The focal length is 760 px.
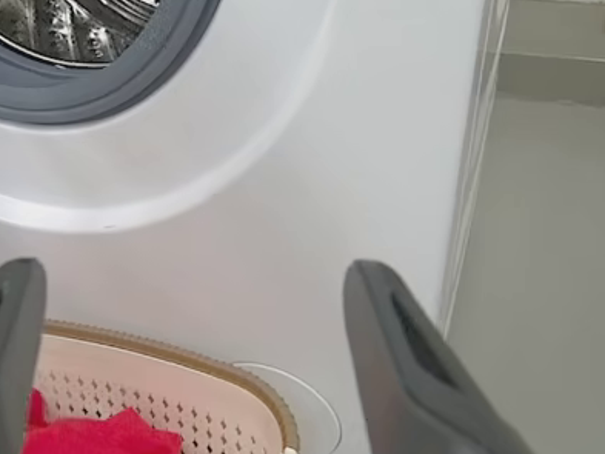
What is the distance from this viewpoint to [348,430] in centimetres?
57.3

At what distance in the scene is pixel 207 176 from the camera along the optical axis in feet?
1.617

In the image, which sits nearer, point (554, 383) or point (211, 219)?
point (211, 219)

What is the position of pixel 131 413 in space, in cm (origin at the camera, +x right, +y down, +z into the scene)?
(-13.4, 14.5, 57.4)

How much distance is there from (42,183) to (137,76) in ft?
0.438

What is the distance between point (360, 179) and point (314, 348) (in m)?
0.145

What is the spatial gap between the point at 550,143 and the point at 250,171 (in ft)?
2.556

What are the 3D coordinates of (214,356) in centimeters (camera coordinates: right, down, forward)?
(-6.9, 9.9, 57.5)

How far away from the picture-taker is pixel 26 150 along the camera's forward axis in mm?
534

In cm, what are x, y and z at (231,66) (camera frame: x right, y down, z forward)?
(-4.4, -9.6, 45.2)

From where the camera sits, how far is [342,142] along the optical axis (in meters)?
0.440

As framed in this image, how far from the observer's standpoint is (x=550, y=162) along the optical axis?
1099 millimetres

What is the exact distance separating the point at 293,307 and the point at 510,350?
1.134 ft

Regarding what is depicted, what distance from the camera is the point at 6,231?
22.02 inches

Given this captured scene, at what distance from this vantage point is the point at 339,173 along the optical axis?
17.81 inches

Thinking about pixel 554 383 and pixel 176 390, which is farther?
pixel 554 383

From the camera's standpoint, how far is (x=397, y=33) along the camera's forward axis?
397 millimetres

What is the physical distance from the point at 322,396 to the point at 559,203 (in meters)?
0.558

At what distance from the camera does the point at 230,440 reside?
1.868ft

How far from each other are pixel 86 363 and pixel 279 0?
0.329m
